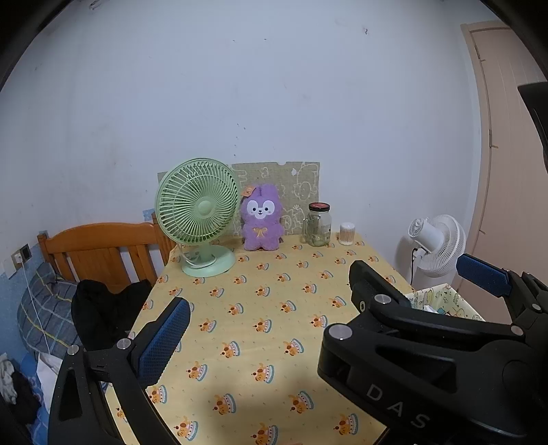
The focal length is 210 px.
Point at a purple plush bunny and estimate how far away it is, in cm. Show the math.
Position in the image: (261, 209)
Opposite edges: (259, 186), (264, 248)
Size in the image = sqrt((264 - 259)^2 + (248 - 186)^2) = 62 px
Actual size ≈ 21.7 cm
Depth = focal length * actual size / size in the image = 210 * 21.7 / 62 = 73.5 cm
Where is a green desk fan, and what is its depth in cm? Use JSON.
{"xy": [198, 196], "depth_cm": 45.1}
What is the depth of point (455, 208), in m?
0.881
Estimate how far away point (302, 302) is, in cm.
47.3
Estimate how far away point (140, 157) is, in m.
0.620
